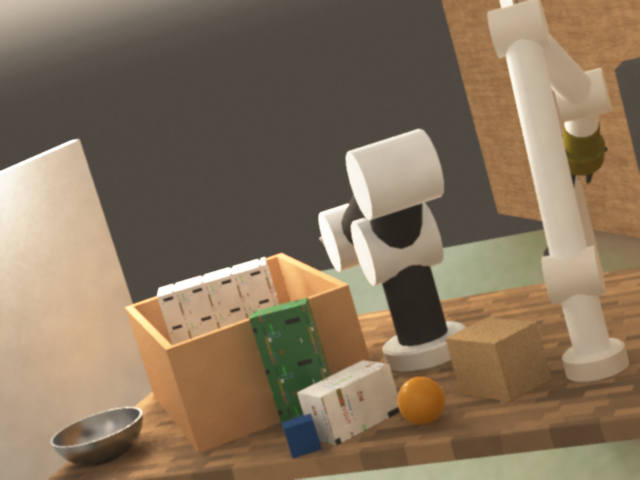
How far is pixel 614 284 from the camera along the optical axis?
2.352 meters

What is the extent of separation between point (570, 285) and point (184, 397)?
1.993 ft

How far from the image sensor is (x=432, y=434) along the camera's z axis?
190.9 centimetres

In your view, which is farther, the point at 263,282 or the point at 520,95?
the point at 263,282

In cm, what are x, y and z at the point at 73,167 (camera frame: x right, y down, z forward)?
(-48.4, -14.2, 272.3)

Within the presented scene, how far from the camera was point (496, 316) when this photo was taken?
2.366 meters

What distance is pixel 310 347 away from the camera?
2076mm

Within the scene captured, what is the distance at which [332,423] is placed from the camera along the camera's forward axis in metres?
1.969

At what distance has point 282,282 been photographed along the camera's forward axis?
2527 mm

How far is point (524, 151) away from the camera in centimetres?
676.2

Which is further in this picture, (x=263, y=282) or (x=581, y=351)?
(x=263, y=282)

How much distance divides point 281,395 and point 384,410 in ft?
0.563

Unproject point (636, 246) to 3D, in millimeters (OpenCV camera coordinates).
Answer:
(1344, 28, 5892)

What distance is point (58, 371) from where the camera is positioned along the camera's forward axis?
2.561 m

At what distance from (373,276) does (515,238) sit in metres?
4.536

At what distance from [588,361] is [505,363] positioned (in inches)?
4.49

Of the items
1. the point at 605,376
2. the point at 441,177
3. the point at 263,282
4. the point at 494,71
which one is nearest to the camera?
the point at 605,376

